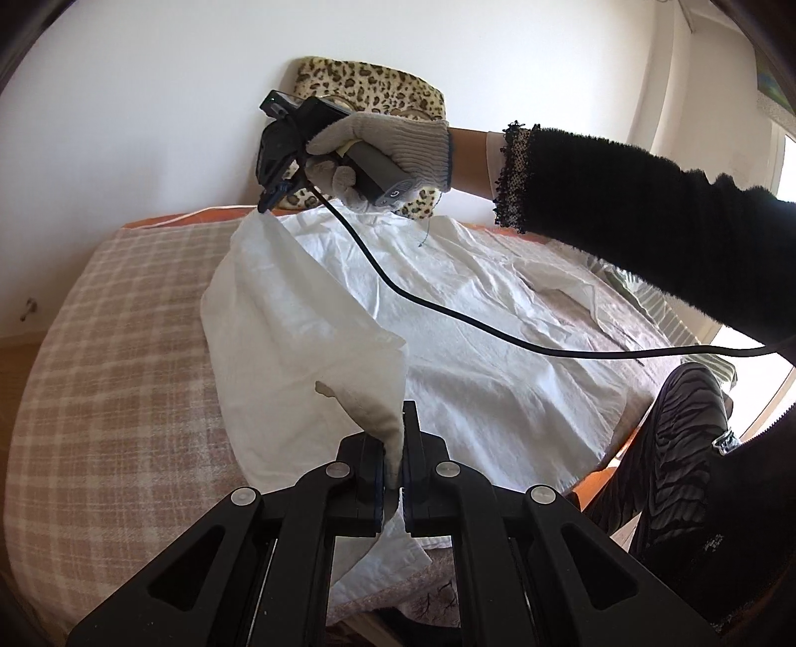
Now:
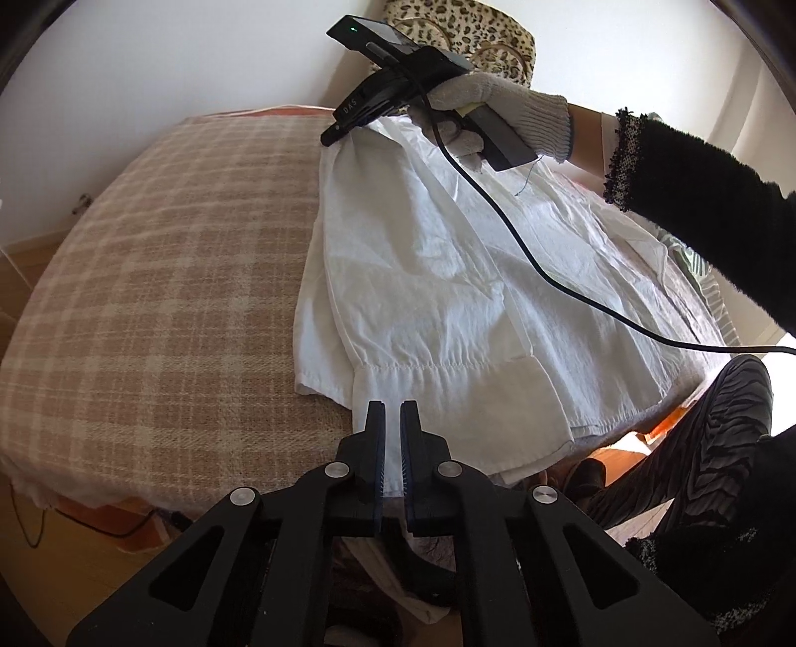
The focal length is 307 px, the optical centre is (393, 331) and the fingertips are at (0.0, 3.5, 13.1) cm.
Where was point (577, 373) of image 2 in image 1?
[511, 467]
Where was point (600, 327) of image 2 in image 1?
[528, 415]
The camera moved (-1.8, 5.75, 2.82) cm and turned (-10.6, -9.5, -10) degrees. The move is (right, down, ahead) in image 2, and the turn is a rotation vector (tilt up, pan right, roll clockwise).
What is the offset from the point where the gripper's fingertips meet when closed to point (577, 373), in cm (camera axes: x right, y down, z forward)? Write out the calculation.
In image 1: (511, 467)
Lens distortion: too large to triangulate
Depth ≈ 18.8 cm
Right of the camera ≈ 13.0 cm
Down from the camera ≈ 2.9 cm
Offset = (right, down, depth) − fingertips = (13.0, 2.9, 18.8) − (0.0, 3.5, 13.1) = (13.0, -0.6, 5.7) cm
Would closing now pinch that exact spot? no
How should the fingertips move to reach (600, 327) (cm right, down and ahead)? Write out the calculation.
In image 1: (528, 415)
Lens distortion: too large to triangulate
Depth ≈ 21.4 cm
Right of the camera ≈ 17.2 cm
Down from the camera ≈ -0.4 cm
Offset = (right, down, depth) − fingertips = (17.2, -0.4, 21.4) − (0.0, 3.5, 13.1) = (17.2, -3.9, 8.3) cm
Would closing now pinch that exact spot? no
